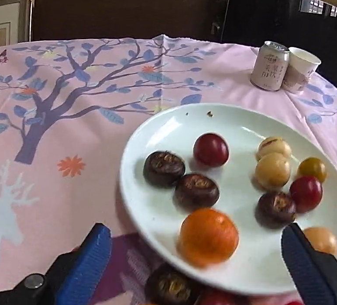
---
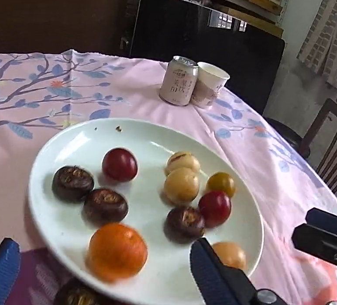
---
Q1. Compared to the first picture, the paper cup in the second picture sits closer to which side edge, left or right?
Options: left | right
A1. left

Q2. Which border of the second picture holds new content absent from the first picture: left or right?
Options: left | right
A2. right

